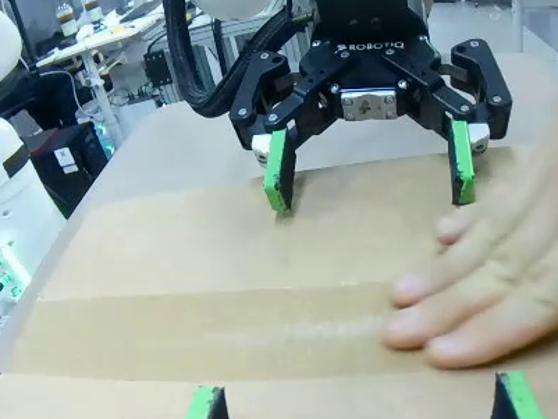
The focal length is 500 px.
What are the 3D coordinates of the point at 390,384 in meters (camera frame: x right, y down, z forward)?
(0.037, 0.059, 0.160)

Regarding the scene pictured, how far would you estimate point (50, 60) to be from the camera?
196.6 cm

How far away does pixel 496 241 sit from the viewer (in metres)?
0.17

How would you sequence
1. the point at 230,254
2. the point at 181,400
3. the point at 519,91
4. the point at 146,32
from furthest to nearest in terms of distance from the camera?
the point at 146,32
the point at 519,91
the point at 230,254
the point at 181,400

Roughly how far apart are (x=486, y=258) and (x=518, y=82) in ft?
1.64

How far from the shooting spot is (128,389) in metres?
0.18

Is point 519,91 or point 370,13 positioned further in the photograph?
point 519,91

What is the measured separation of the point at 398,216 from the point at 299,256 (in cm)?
5.2

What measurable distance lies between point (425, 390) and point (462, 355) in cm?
1.7

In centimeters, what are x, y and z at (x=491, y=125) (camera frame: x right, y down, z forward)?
(10.7, -4.4, 23.8)

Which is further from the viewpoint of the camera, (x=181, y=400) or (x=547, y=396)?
(x=181, y=400)

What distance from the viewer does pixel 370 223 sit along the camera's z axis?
0.772 ft

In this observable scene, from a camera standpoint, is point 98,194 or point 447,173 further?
point 98,194

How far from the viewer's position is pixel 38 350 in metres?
0.20

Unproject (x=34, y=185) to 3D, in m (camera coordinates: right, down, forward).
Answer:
(-0.353, -0.039, 0.664)

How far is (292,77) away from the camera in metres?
0.28

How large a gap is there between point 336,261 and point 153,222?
0.367ft

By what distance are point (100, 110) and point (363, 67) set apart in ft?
6.97

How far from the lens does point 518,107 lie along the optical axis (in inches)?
20.49

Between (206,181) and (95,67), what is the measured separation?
1734 mm

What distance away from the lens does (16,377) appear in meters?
0.19

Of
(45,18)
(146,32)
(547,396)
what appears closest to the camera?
(547,396)

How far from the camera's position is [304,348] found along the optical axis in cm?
18.2
